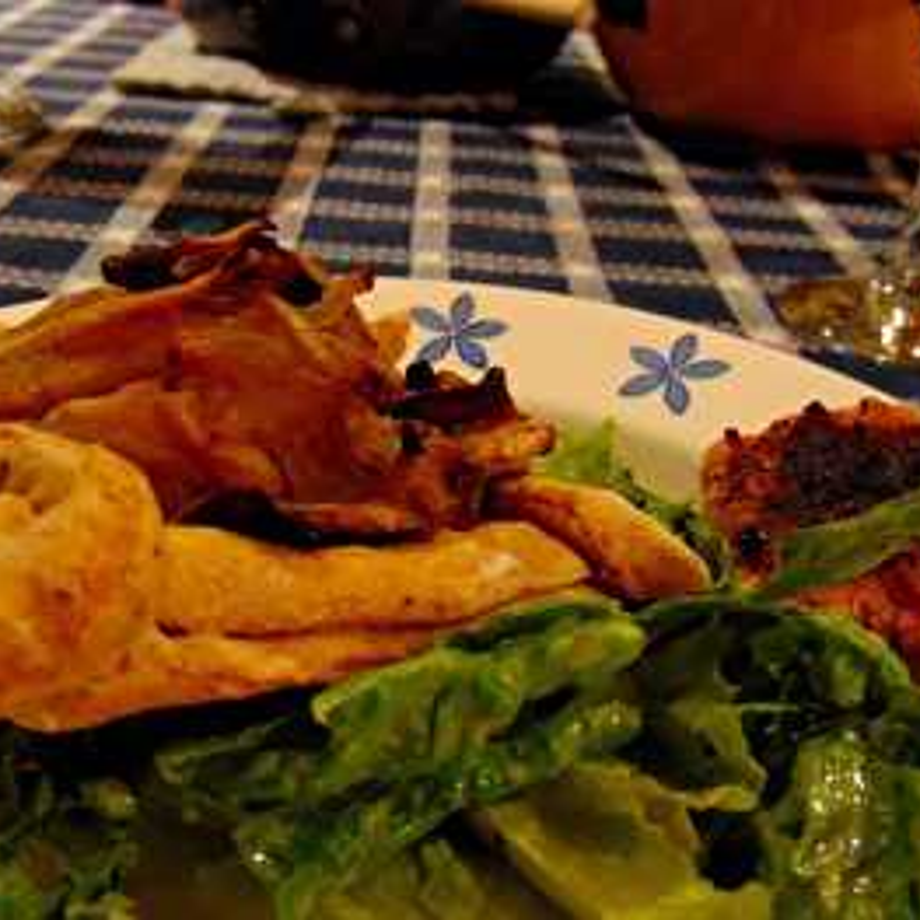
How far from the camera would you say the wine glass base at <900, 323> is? ~23.0in.
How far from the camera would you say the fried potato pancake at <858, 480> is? ~17.0in.
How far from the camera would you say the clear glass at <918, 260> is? ~23.9in.
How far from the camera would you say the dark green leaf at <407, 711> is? ~13.6in.
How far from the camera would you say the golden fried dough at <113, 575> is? ~13.3in.
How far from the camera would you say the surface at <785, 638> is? ~14.7in.
